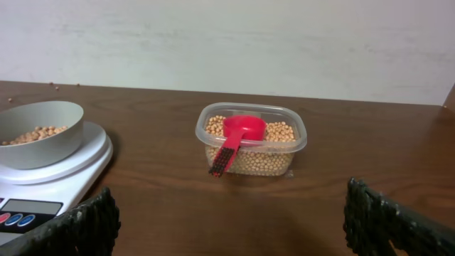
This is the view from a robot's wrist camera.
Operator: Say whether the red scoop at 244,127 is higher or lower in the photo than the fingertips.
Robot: Higher
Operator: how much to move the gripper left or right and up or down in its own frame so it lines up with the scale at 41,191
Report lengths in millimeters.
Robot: Left by 226mm / down by 117mm
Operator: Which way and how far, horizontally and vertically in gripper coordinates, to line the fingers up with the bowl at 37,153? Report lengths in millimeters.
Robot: Left by 225mm / down by 71mm
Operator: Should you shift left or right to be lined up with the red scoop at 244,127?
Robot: Right
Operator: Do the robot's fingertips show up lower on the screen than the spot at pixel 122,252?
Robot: No
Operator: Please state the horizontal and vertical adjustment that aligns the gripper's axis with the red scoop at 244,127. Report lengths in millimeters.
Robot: Right by 26mm / down by 72mm
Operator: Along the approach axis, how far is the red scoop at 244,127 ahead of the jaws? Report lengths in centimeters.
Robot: About 24.0cm
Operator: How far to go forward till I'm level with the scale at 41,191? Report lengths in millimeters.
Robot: About 148mm
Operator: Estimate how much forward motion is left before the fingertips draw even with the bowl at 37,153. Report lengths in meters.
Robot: About 0.161m
